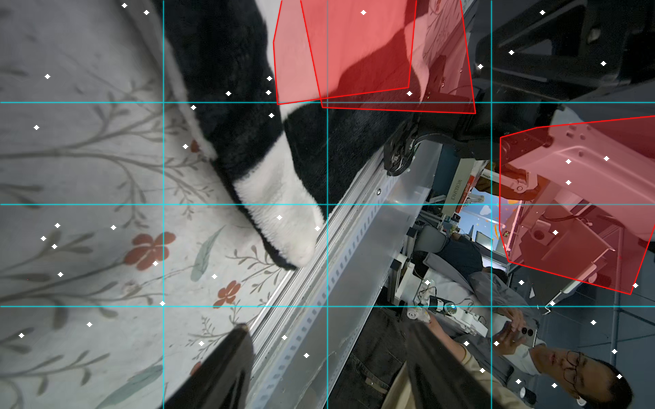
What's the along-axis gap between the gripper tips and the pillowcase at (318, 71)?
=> around 3.2 in
